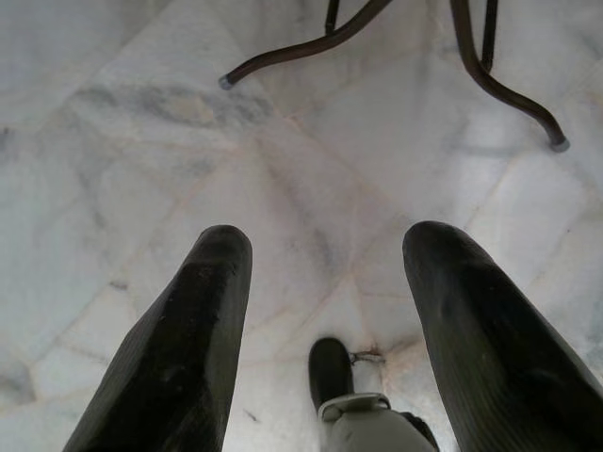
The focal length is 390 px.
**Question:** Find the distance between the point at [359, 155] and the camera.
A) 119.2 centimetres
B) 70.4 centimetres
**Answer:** B)

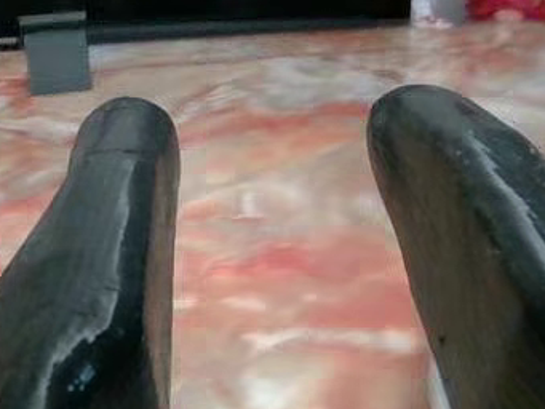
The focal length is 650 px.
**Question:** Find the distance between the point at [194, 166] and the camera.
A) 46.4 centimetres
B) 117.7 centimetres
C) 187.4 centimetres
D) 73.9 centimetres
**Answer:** A)

